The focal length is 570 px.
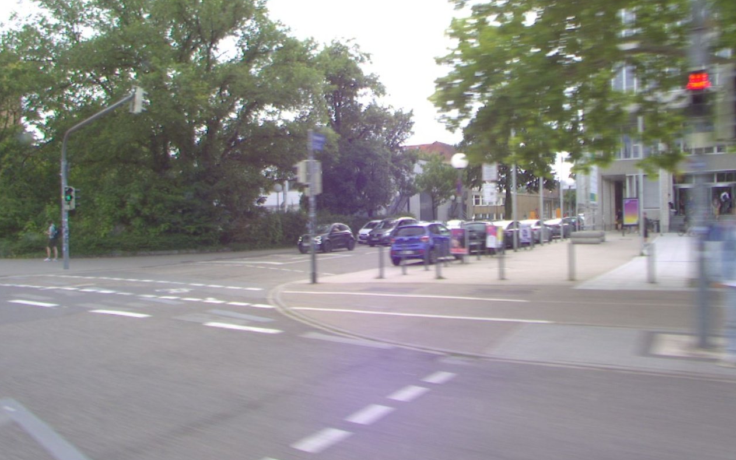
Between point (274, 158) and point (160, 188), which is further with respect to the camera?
point (274, 158)

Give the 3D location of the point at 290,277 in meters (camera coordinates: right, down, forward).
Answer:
(-2.45, 1.43, 18.17)

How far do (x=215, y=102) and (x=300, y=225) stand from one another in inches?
363

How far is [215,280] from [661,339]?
12.8 meters

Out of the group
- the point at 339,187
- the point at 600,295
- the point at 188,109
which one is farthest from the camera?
the point at 339,187

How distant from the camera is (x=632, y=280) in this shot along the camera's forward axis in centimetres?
1390

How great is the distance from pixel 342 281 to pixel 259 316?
568 centimetres

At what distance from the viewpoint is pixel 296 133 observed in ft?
107

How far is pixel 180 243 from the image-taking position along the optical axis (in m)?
30.3

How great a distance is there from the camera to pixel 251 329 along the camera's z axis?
9059 millimetres

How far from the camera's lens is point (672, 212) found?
1739 inches

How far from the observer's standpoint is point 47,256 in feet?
90.8

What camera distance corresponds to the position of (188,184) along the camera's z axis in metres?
31.9

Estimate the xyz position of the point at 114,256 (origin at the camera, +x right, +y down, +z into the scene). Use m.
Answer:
(-12.41, 1.26, 28.36)

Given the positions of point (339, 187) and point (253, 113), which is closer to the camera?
point (253, 113)

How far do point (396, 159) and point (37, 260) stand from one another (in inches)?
1328

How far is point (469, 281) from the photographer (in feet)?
47.3

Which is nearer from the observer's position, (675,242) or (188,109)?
(188,109)

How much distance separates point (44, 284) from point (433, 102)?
11486 mm

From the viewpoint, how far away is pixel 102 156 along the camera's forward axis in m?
30.7

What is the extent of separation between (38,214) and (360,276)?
20.3 meters

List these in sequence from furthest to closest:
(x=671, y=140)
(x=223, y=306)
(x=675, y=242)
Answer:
(x=675, y=242)
(x=671, y=140)
(x=223, y=306)

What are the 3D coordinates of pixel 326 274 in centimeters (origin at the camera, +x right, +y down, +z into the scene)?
(-137, 143, 1897)
